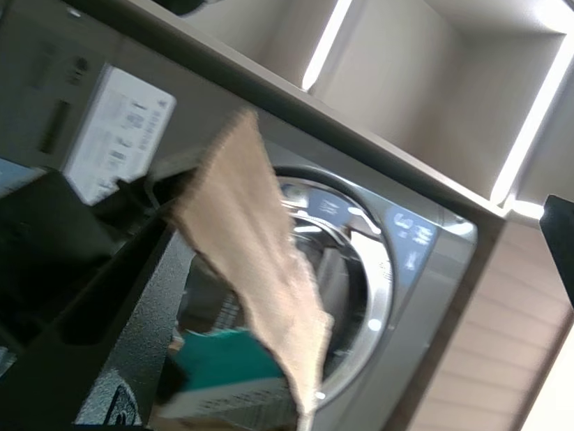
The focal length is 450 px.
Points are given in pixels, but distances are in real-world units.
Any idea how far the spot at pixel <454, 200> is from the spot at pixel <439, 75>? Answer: 19.2 in.
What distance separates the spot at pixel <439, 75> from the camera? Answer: 52.3 in.
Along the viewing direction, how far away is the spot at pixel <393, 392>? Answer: 43.2 in.
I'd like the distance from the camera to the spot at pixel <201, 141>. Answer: 28.9 in.
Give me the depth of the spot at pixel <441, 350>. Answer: 42.8 in.
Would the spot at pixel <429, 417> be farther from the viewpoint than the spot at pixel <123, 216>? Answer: Yes.
